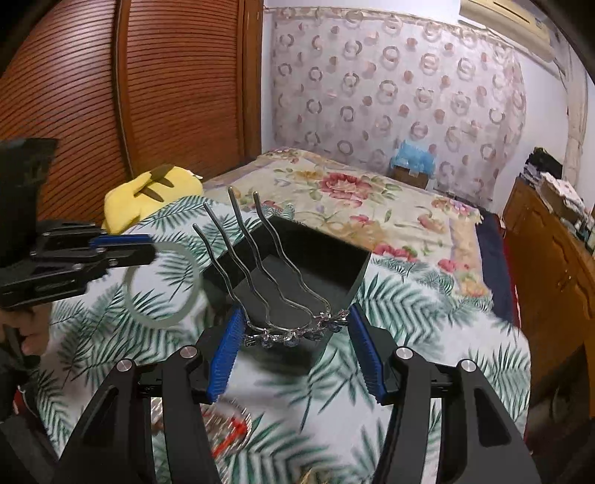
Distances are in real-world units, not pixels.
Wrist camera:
direct distance the spot at (187, 377)–the spot at (304, 411)	144 millimetres
range the black box at (361, 272) to the spot at (225, 91)	1221 millimetres
distance from camera to the black box at (361, 272)	212 millimetres
the spot at (334, 89) depth estimate	1599 millimetres
the spot at (216, 319) distance from the spot at (299, 262)	123 millimetres
